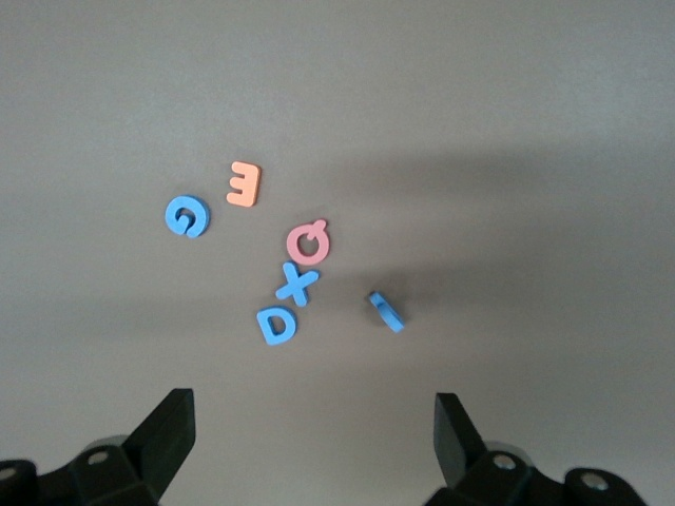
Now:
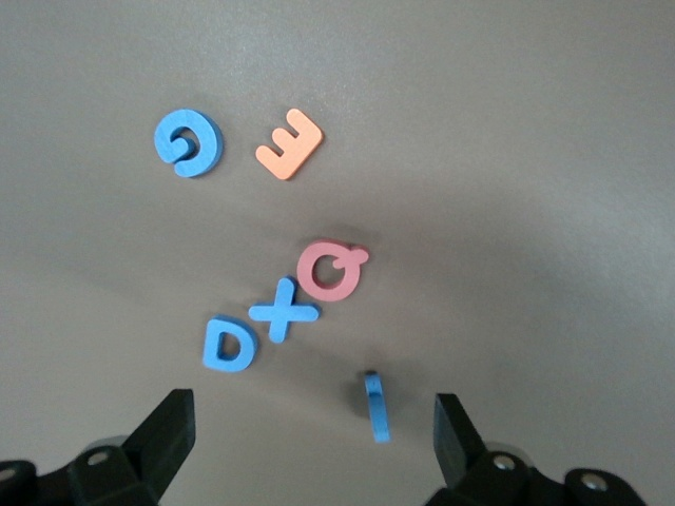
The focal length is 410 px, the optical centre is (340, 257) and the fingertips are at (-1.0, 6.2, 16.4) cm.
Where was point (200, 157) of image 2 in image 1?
[198, 220]
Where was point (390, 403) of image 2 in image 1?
[394, 304]
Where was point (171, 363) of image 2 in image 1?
[249, 355]
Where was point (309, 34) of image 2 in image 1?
[219, 116]
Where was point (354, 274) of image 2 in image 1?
[324, 237]
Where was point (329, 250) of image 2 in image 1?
[300, 231]
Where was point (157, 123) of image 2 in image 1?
[164, 215]
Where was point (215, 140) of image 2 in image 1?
[201, 206]
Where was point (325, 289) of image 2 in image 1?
[312, 256]
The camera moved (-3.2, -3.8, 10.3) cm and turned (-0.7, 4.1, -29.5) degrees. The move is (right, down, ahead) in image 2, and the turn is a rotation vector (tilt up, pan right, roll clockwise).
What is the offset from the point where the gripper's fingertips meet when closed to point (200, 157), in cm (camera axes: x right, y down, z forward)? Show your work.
In image 1: (198, 220)
Lens distortion: small
With the camera's turn undone = (198, 220) rotated by (0.7, -4.1, 29.5) degrees = (205, 140)
Disparity in y = 140 - 157 = -17 px
Pixels from centre = 140 - 257 = -117 px
Depth = (focal length * move down - pixels from centre * move ahead) / disparity = (410 * (-3.8) - (-117) * 10.3) / (-17) = (-1558 - (-1205.1)) / (-17) = -352.9 / (-17) = 20.8 cm
Right of the camera = (x - centre x) * depth / focal length = (200 - 340) * 20.8 / 410 = -7.1 cm
Down from the camera = (y - centre y) * depth / focal length = (157 - 257) * 20.8 / 410 = -5.1 cm
From the fingertips = (right, down, depth) - fingertips = (-7.1, -5.1, 20.8) - (-1.0, 6.2, 16.4) = (-6.1, -11.3, 4.4) cm
Between the fingers? no
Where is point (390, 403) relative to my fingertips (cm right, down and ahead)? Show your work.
In image 1: (394, 304)
Lens distortion: small
With the camera's turn undone = (394, 304) rotated by (0.7, -4.1, 29.5) degrees = (337, 312)
Disparity in y = 312 - 403 = -91 px
Pixels from centre = 312 - 257 = 55 px
Depth = (focal length * move down - pixels from centre * move ahead) / disparity = (410 * (-3.8) - 55 * 10.3) / (-91) = (-1558 - 566.5) / (-91) = -2124.5 / (-91) = 23.3 cm
Right of the camera = (x - centre x) * depth / focal length = (390 - 340) * 23.3 / 410 = 2.8 cm
Down from the camera = (y - centre y) * depth / focal length = (403 - 257) * 23.3 / 410 = 8.3 cm
From the fingertips = (right, down, depth) - fingertips = (2.8, 8.3, 23.3) - (-1.0, 6.2, 16.4) = (3.8, 2.1, 6.9) cm
Between the fingers? no
